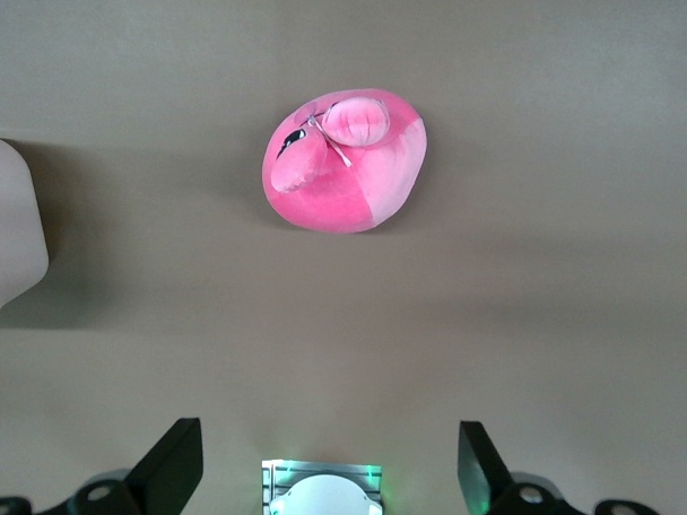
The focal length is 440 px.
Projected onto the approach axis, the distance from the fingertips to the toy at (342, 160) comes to 24.2 centimetres.
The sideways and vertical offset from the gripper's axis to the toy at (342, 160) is 0.6 centimetres to the left and 13.2 centimetres up.
